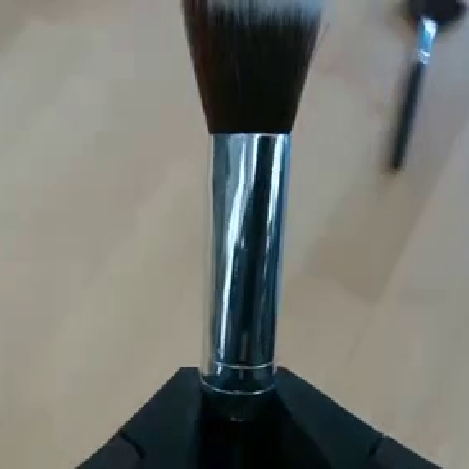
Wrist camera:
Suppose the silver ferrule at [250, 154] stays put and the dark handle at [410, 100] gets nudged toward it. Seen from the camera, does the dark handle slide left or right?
left
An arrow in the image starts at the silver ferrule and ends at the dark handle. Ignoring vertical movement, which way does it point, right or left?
right
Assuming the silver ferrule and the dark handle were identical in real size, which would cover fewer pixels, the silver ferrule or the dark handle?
the dark handle
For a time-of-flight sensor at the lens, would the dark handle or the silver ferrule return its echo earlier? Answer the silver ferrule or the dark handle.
the silver ferrule
